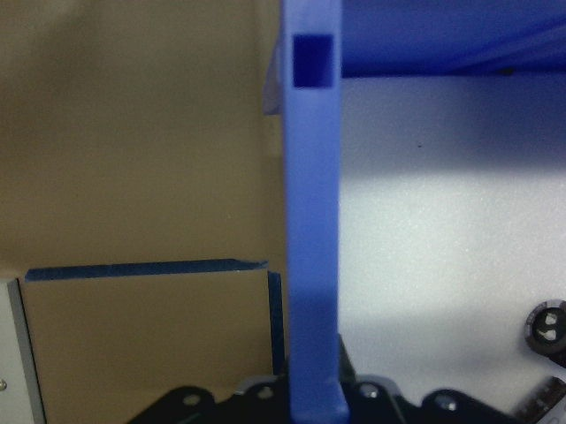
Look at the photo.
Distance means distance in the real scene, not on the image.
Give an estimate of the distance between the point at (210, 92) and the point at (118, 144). ~0.073 meters.
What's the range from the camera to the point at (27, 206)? ~0.287 meters.
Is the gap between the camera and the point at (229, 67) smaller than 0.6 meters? Yes.
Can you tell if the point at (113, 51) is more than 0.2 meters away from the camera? Yes.
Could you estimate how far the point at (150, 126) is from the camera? ~0.281 meters.
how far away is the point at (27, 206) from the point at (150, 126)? ~0.105 meters.
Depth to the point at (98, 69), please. ~0.268 meters.
